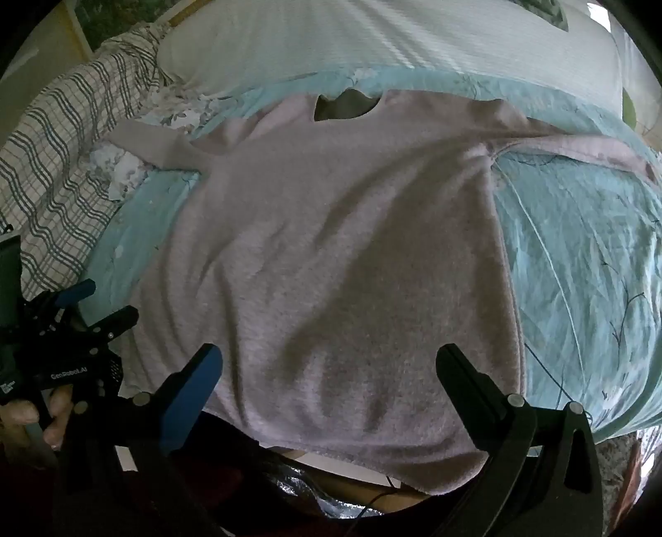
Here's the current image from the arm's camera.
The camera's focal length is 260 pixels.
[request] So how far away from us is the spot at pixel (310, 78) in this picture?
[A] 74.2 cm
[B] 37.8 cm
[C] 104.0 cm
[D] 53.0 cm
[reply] D
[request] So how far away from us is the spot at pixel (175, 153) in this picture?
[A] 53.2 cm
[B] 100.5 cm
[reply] A
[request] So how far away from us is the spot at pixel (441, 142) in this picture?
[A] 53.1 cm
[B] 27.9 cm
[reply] B
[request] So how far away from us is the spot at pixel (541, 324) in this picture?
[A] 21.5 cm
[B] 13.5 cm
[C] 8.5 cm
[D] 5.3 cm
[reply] B
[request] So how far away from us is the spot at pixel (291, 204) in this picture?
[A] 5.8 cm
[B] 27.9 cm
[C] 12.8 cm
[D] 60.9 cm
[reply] B
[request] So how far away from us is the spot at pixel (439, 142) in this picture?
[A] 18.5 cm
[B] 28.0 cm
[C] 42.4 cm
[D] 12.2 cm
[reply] B
